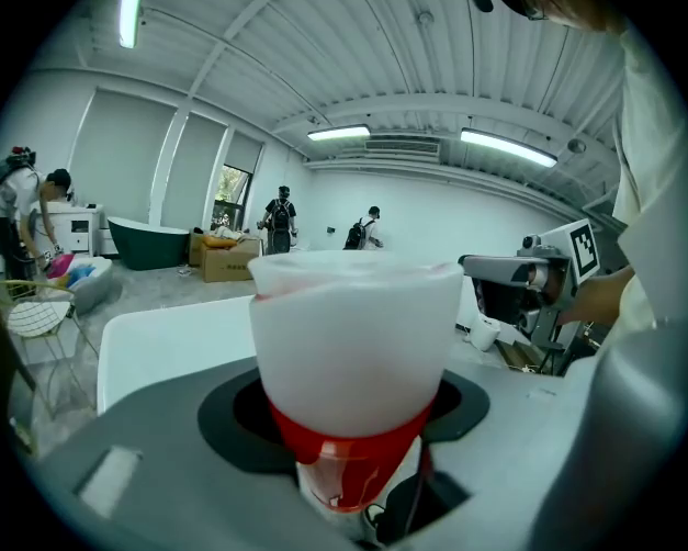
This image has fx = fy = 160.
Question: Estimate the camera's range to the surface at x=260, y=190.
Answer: 3.0 meters.

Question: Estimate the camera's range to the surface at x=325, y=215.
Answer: 3.8 meters.

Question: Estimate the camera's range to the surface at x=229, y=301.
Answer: 0.7 meters.

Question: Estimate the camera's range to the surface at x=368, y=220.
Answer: 2.8 meters.

